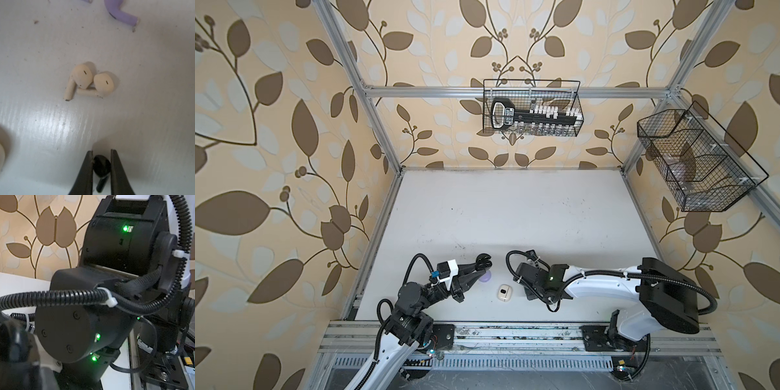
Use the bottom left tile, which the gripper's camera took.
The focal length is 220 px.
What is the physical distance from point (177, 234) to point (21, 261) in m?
0.690

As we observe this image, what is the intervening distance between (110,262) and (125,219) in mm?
46

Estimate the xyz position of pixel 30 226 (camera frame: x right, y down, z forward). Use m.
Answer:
(-0.241, -0.228, 0.794)

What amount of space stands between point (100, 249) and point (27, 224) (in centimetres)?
62.0

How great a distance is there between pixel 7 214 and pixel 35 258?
0.197 meters

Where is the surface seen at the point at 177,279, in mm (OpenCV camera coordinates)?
(65, -13, 238)

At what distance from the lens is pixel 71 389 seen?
266 mm

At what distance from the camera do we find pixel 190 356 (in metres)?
0.569

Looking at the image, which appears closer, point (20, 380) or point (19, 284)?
point (20, 380)

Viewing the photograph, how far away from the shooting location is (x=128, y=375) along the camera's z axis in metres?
0.471

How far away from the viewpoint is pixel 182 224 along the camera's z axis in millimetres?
245

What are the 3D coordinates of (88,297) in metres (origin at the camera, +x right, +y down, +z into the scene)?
(-0.007, 0.003, 0.167)

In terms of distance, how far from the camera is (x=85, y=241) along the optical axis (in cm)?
26.5

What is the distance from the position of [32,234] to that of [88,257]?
605mm

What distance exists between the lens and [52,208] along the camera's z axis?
76.3 centimetres

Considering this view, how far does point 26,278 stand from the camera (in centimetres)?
77.9

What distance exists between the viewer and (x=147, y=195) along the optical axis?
26.3 centimetres

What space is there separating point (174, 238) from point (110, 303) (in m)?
0.099

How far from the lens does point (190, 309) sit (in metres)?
0.469
